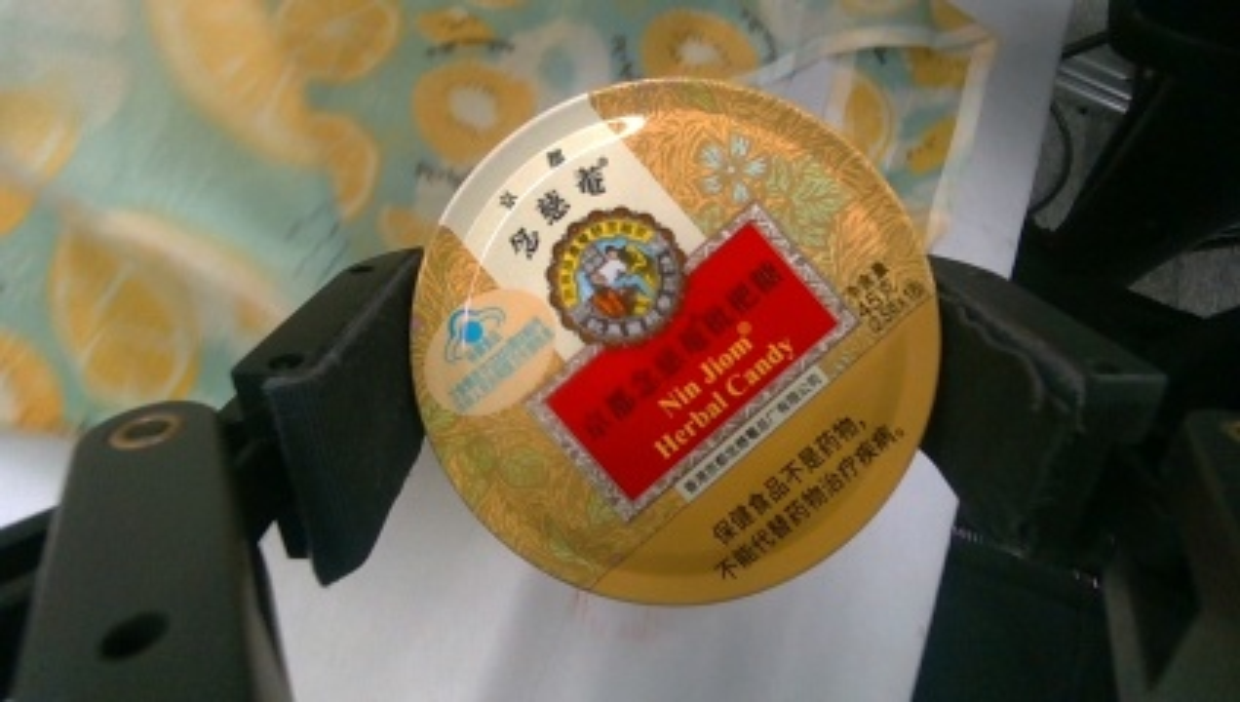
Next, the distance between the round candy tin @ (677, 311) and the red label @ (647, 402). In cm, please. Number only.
1.1
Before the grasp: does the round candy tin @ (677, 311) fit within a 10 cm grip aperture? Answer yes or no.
Yes.
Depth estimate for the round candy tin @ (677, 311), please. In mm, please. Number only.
76
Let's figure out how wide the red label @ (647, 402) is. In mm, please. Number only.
13
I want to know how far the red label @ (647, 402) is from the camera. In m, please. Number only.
0.076
